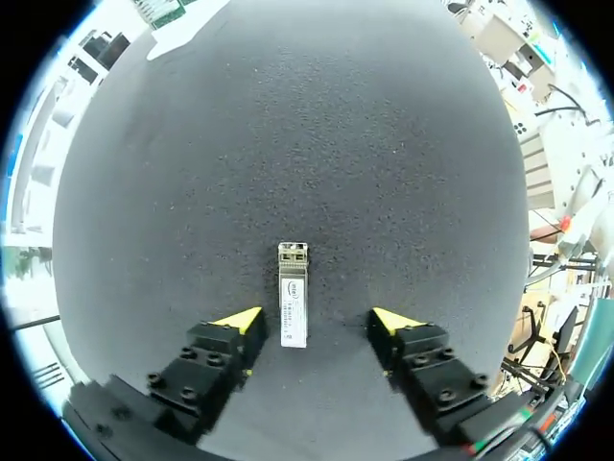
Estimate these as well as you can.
What width must the gripper clear to close on the optical module, in cm? Answer: About 1.4 centimetres.
